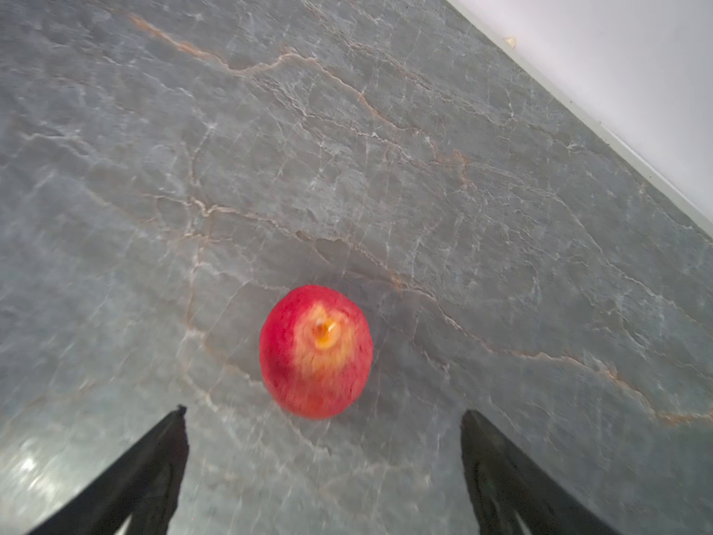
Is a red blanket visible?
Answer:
No
Find the red apple. Give the pixel, then the depth in mm.
Answer:
[316, 351], 124 millimetres
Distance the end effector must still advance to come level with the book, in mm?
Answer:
I can't find the book in this picture.
